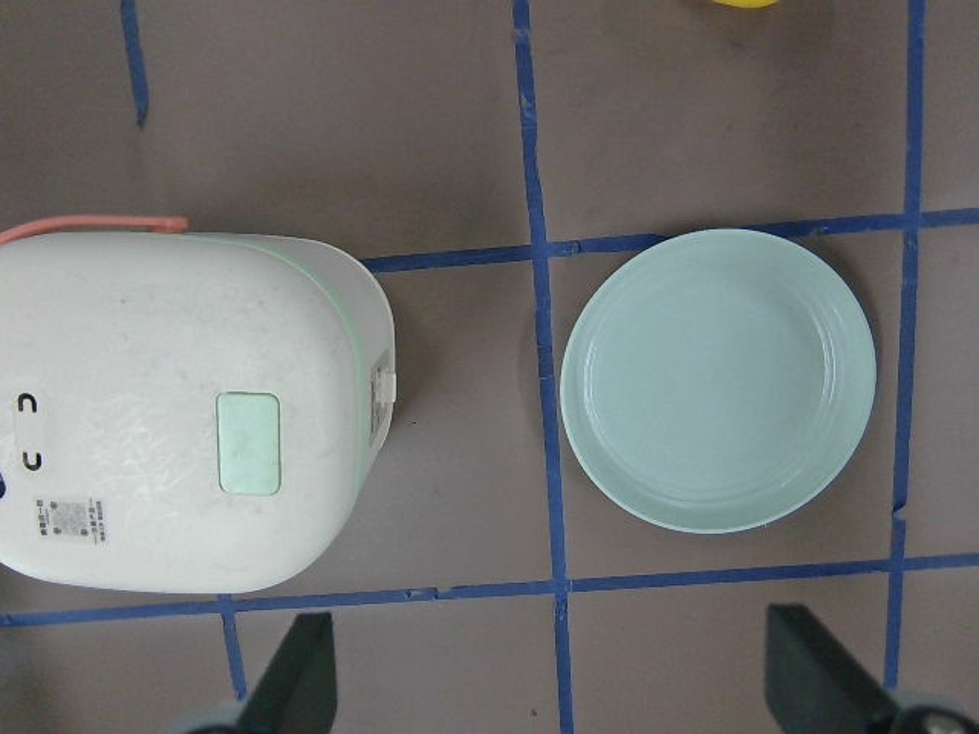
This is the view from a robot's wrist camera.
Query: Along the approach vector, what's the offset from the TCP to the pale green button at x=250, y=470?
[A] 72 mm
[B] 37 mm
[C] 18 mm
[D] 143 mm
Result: D
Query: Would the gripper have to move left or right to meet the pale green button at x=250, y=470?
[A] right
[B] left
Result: B
